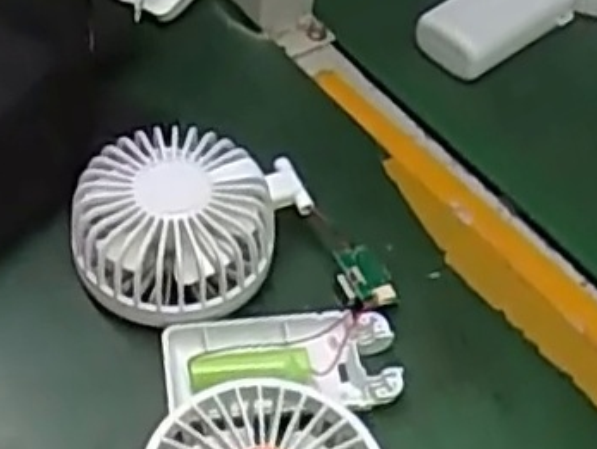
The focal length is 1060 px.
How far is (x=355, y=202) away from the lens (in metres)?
0.489

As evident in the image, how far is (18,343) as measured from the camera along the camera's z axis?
44.2 cm

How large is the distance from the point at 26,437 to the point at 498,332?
20.6 centimetres

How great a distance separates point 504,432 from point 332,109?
0.190 metres

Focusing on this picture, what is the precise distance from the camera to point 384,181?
1.680 feet

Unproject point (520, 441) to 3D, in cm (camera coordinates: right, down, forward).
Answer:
(8.9, 8.7, 43.5)

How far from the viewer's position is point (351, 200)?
48.8 centimetres

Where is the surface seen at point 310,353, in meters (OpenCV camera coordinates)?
(0.005, 0.053, 0.440)

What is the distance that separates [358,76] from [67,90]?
16.0 centimetres

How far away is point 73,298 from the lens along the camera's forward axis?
17.80 inches

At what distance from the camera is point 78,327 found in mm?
450

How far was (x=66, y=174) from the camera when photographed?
0.460 metres

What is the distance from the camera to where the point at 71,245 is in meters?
0.451

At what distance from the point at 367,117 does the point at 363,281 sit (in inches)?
4.54

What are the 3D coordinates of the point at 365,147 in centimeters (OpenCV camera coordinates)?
(3.3, -3.8, 52.9)

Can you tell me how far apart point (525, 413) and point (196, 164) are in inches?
6.75

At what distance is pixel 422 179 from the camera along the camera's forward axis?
0.519 meters

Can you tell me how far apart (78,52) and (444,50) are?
0.194 metres
